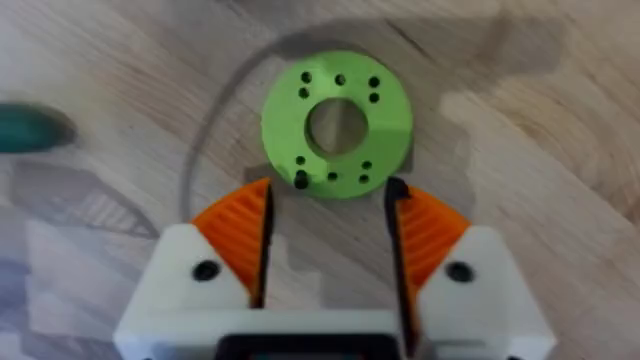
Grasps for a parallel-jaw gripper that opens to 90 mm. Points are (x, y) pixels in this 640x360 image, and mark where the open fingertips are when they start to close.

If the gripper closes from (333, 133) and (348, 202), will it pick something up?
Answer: Yes

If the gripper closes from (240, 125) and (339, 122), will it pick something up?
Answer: Yes

